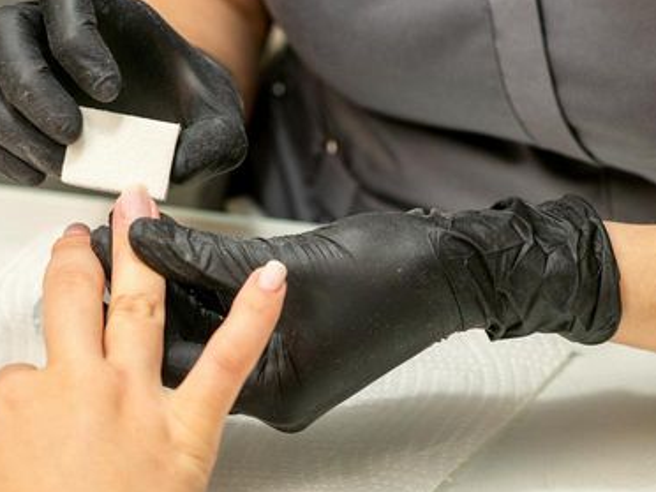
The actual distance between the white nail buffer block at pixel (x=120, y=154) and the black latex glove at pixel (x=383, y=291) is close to 12.7 centimeters.
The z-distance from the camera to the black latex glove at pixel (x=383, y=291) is 80.4 centimeters.
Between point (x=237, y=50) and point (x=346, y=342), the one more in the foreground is point (x=346, y=342).
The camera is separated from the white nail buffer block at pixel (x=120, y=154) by 86.0 centimeters.
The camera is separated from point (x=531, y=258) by 82.0 centimeters.
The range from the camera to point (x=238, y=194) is 114.0 centimeters.
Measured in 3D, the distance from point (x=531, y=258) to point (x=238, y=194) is 33.4 centimeters.
